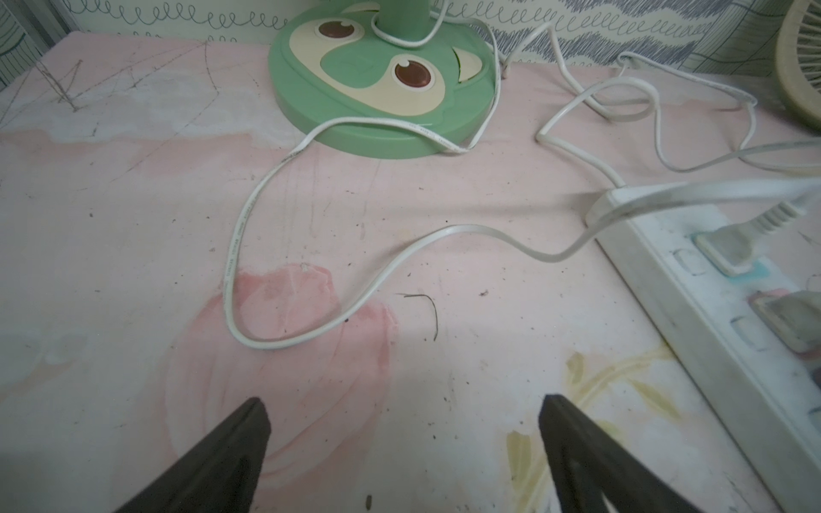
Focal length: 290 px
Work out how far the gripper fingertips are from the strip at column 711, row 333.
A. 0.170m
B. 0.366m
A.

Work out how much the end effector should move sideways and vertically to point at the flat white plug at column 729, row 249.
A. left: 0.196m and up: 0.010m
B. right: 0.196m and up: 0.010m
B.

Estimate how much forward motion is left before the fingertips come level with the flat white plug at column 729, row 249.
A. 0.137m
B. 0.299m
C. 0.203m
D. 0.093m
D.

